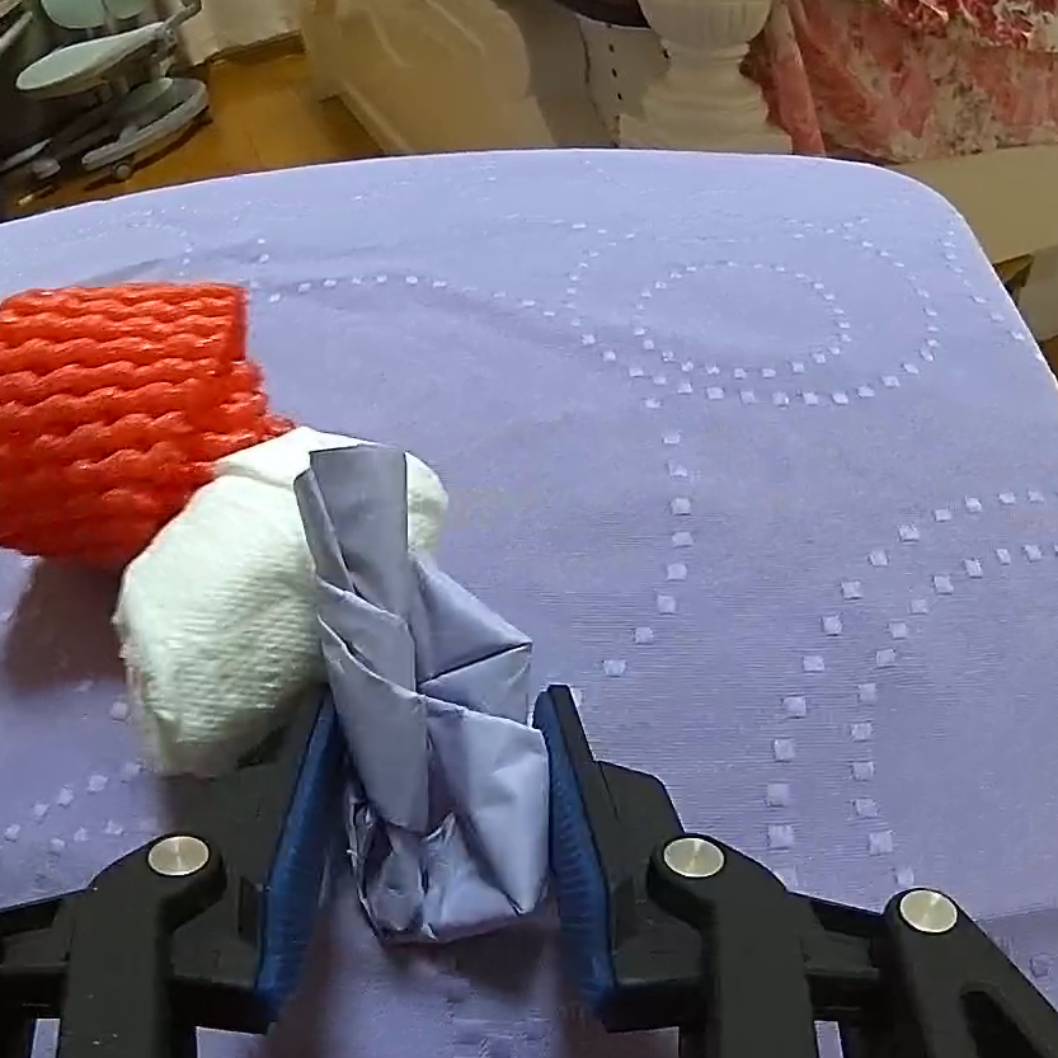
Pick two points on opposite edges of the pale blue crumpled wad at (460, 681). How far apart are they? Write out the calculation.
Real size ≈ 2.8 cm
Edge pixels: (335, 702), (531, 670)
Size in the image = √((531 - 335)² + (702 - 670)²) = 199 px
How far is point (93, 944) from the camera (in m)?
0.061
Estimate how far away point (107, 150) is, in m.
1.889
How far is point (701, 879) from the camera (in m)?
0.072
